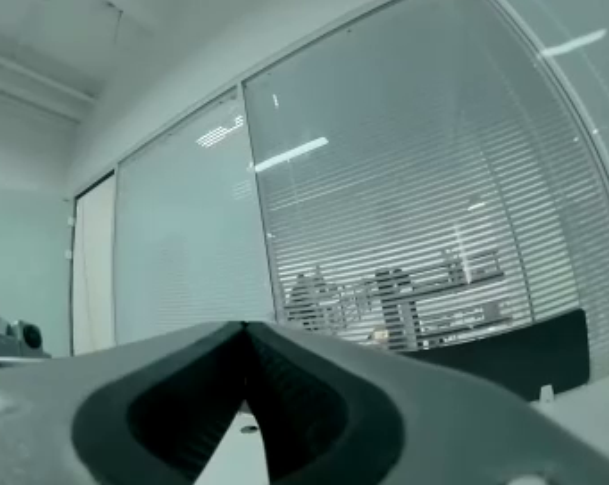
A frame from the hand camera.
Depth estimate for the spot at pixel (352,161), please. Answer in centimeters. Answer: Depth: 95.0 centimeters.
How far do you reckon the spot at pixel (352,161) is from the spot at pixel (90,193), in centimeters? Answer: ~211.1 centimeters
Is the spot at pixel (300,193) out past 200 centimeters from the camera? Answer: No
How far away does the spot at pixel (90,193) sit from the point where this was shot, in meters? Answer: About 1.773 meters.
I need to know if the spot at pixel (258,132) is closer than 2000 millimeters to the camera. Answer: Yes
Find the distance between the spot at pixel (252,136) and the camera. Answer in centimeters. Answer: I'd say 112.8 centimeters.
